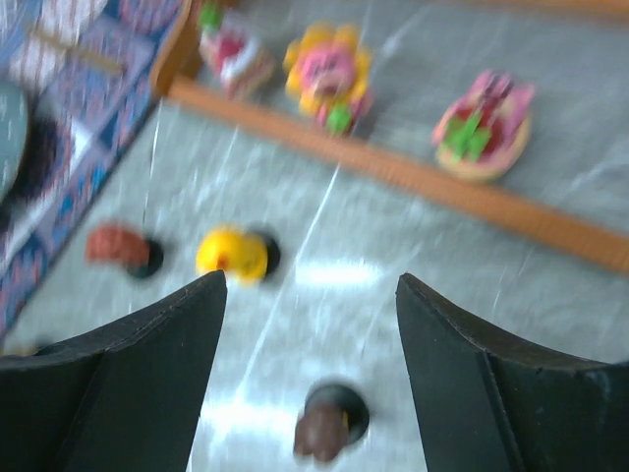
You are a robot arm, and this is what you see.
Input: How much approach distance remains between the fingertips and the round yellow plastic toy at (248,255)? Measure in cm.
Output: 8.2cm.
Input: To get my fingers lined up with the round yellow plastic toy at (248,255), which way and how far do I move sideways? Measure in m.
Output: 0.047m to the left.
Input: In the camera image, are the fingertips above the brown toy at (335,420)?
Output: Yes.
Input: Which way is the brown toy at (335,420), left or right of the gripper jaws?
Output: Right.
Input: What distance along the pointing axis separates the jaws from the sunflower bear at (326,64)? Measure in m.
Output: 0.161m.
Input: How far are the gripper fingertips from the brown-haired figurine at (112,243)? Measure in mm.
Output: 221mm.
